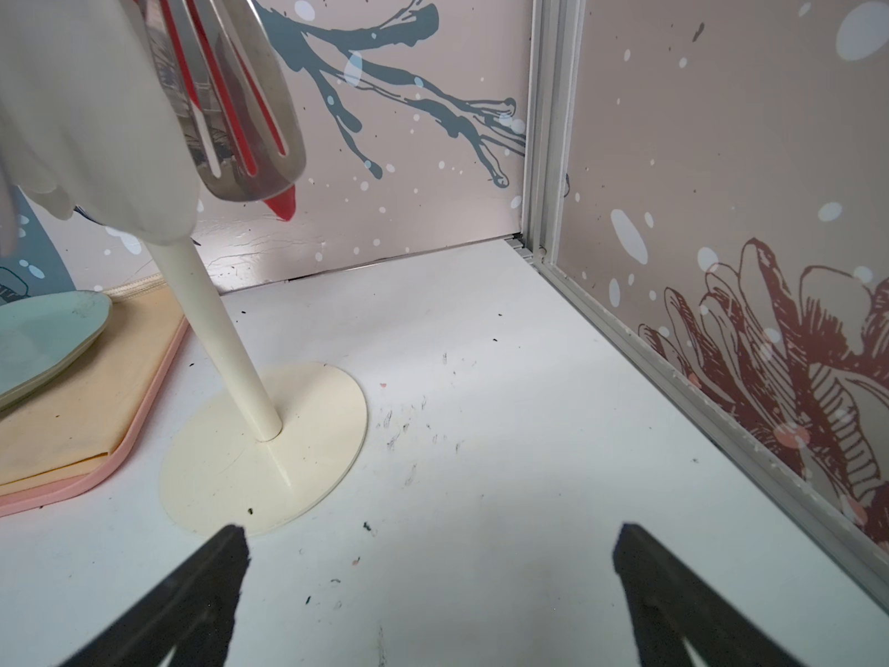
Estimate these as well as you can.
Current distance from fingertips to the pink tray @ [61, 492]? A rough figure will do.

27 cm

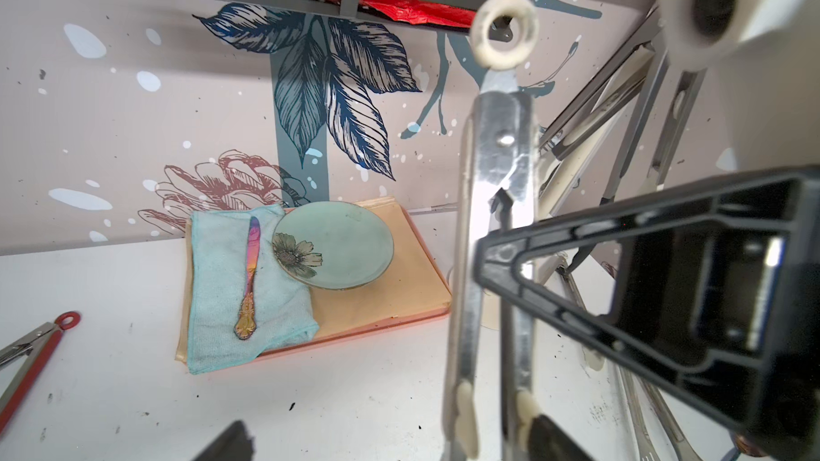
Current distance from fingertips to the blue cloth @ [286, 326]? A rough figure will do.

30 cm

